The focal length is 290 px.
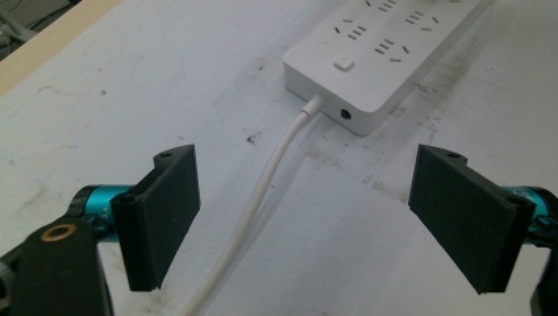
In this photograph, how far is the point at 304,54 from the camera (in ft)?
0.73

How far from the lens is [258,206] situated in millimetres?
198

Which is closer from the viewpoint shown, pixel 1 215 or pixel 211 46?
pixel 1 215

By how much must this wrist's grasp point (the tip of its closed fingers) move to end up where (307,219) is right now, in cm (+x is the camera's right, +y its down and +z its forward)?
(0.9, 3.4, 7.8)

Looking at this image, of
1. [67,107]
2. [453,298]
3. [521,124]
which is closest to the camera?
[453,298]

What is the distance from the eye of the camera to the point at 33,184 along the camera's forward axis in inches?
8.94

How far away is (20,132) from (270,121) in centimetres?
22.8

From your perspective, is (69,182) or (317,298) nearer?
(317,298)

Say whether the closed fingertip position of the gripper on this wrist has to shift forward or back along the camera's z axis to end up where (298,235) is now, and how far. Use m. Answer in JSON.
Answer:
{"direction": "forward", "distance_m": 0.074}

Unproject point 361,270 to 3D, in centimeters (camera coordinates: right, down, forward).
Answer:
(5.0, 6.9, 17.4)

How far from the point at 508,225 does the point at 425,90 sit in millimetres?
191

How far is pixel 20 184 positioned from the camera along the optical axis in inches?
8.99

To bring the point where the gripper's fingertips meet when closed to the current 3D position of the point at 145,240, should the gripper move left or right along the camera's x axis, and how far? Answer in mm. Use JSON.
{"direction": "left", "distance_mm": 43}

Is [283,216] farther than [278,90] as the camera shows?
No

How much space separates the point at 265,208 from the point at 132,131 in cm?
13.7

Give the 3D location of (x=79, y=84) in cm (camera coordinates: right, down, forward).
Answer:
(-19.4, -7.1, 27.6)

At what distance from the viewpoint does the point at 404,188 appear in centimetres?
19.5

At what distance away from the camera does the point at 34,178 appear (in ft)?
0.76

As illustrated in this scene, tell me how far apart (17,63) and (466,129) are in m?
0.46

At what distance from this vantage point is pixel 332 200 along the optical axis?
19.6 cm

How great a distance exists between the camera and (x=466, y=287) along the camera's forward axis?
16.4cm

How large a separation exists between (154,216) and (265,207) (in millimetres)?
127

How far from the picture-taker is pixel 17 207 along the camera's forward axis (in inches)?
8.63

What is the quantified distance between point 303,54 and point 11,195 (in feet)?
0.84

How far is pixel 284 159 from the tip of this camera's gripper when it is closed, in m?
0.10

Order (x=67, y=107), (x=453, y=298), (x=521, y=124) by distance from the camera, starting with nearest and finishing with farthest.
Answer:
(x=453, y=298)
(x=521, y=124)
(x=67, y=107)

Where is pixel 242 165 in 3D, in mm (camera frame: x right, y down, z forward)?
(-27, 5, 216)
